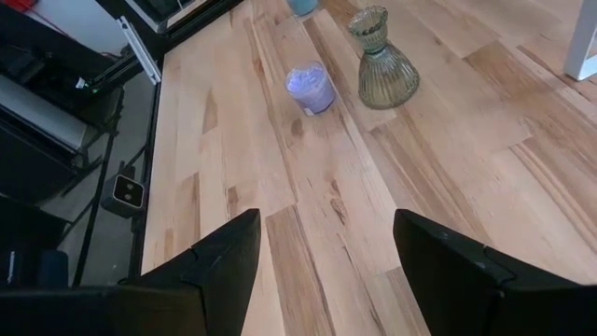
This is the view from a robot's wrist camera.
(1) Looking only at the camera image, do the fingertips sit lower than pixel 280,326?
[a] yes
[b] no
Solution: b
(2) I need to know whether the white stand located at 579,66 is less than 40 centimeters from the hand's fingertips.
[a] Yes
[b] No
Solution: a
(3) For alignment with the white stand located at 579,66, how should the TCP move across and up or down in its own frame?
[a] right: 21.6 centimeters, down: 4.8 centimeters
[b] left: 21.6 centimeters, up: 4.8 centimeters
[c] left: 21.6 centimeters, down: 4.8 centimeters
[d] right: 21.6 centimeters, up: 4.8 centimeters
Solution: d
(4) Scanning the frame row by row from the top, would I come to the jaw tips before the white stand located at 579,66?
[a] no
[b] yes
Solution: a
